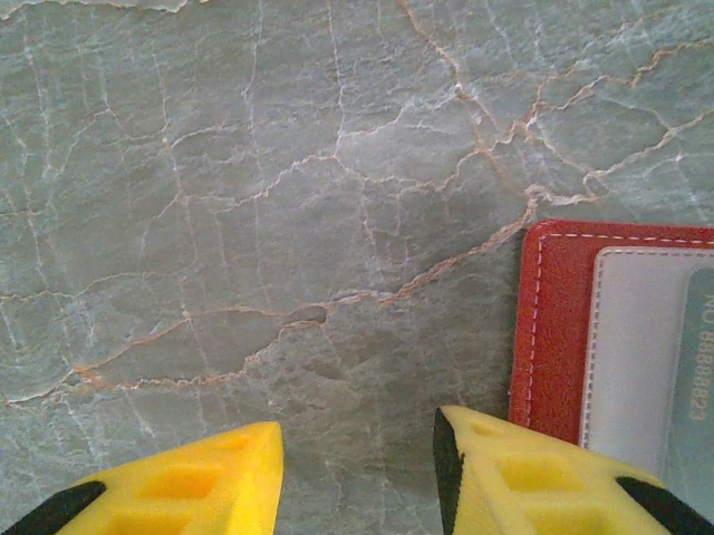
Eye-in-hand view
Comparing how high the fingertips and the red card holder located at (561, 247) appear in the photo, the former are lower.
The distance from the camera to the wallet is 94 millimetres.
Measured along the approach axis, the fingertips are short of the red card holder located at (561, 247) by 17 millimetres.
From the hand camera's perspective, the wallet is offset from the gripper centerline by 10 millimetres up.
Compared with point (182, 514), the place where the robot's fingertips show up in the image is higher.
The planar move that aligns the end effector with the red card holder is 43 millimetres to the right and 36 millimetres up.
